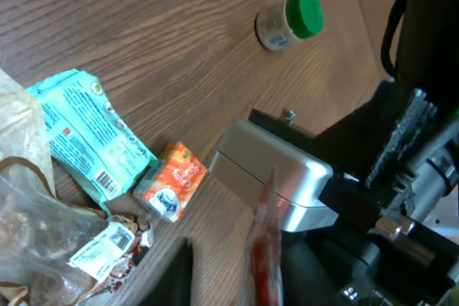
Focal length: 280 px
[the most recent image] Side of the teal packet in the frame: left.
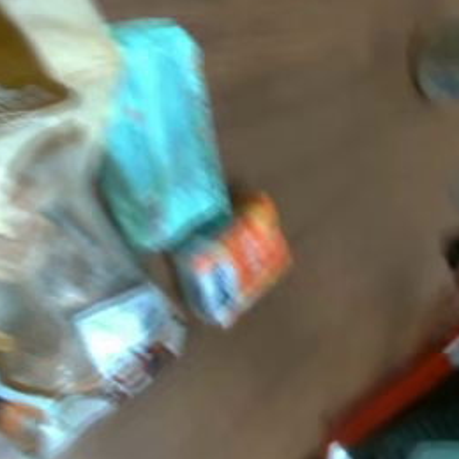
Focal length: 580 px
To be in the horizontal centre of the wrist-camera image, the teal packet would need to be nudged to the right.
